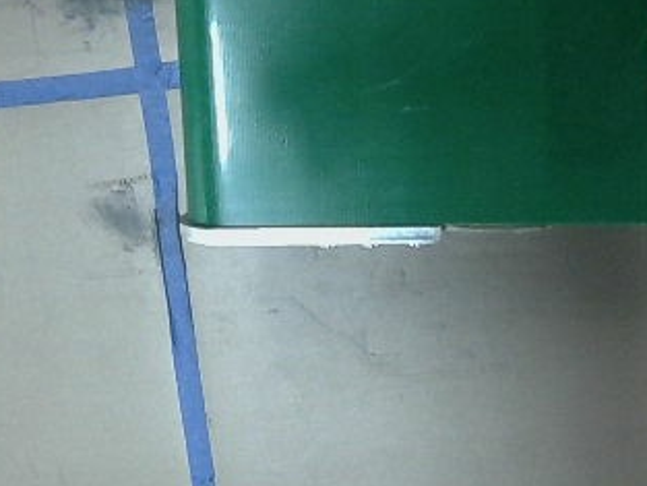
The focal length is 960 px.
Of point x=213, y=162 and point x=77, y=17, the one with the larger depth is point x=77, y=17.
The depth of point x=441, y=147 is 284 millimeters.
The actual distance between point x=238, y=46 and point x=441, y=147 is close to 67 millimeters.
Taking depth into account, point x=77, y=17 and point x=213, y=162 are 107 millimeters apart.
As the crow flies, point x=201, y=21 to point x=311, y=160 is 52 millimeters.
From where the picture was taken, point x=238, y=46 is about 275 millimeters away.
